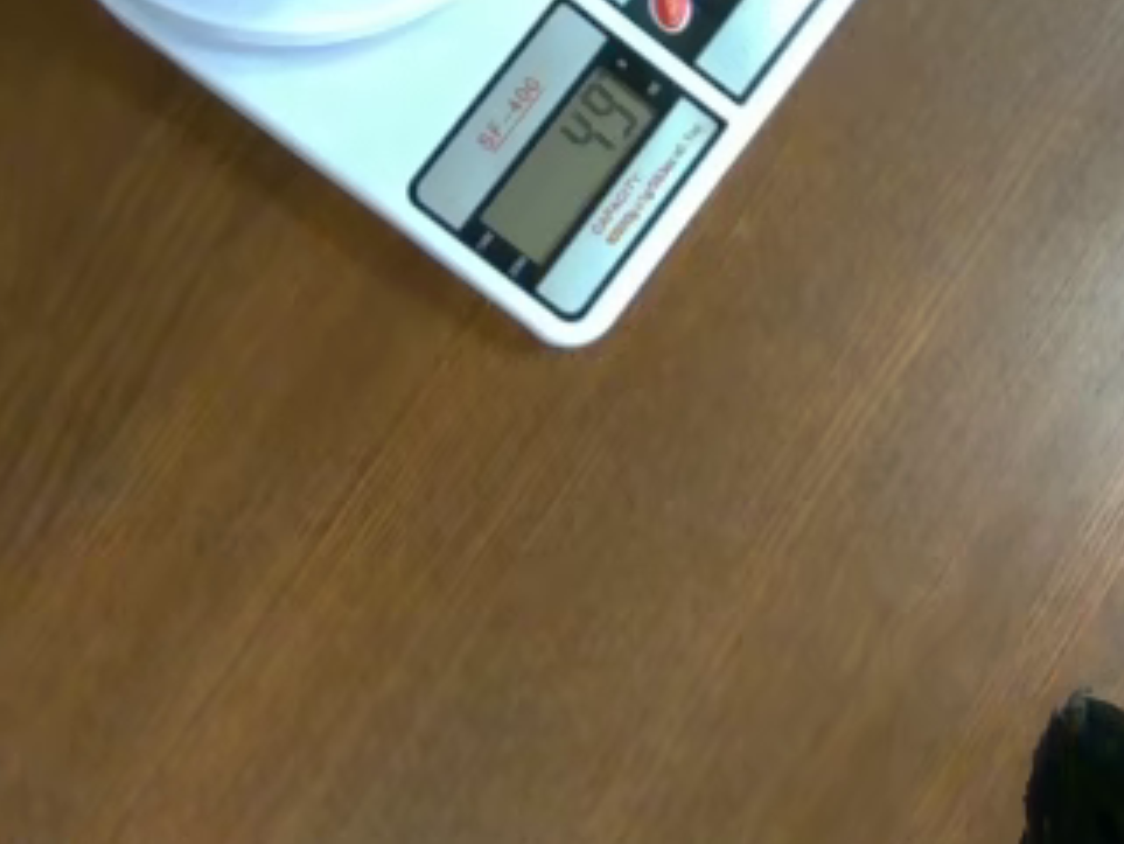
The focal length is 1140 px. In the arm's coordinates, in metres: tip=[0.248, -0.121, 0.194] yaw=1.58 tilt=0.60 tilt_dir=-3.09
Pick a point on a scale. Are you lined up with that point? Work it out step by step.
Scale: pixel (523, 50)
Where the gripper would land if lowered straight down: (536, 590)
Gap right in the picture ≈ -0.004 m
Gap up in the picture ≈ 0.139 m
Picture right, in the arm's axes = (cos(yaw), sin(yaw)) = (cos(1.58), sin(1.58)) = (-0.009, 1.000)
Picture up, in the arm's axes = (-sin(yaw), cos(yaw)) = (-1.000, -0.009)
Move = gap right × picture right + gap up × picture up = -0.004 × (-0.009, 1.000) + 0.139 × (-1.000, -0.009) = (-0.139, -0.005) m
Goal = tip + move = (0.248, -0.121) + (-0.139, -0.005) = (0.109, -0.126) m
Length of the move = √((-0.139)² + (-0.005)²) = 0.139 m
Lined up (within 0.02 m)? 0.139 ≥ 0.02, so no
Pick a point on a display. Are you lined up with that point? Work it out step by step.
Display: pixel (600, 124)
Where the gripper would land if lowered straight down: (536, 590)
Gap right in the picture ≈ 0.016 m
Gap up in the picture ≈ 0.120 m
Picture right, in the arm's axes = (cos(yaw), sin(yaw)) = (cos(1.58), sin(1.58)) = (-0.009, 1.000)
Picture up, in the arm's axes = (-sin(yaw), cos(yaw)) = (-1.000, -0.009)
Move = gap right × picture right + gap up × picture up = 0.016 × (-0.009, 1.000) + 0.120 × (-1.000, -0.009) = (-0.120, 0.015) m
Goal = tip + move = (0.248, -0.121) + (-0.120, 0.015) = (0.128, -0.106) m
Length of the move = √((-0.120)² + 0.015²) = 0.121 m
Lined up (within 0.02 m)? 0.121 ≥ 0.02, so no
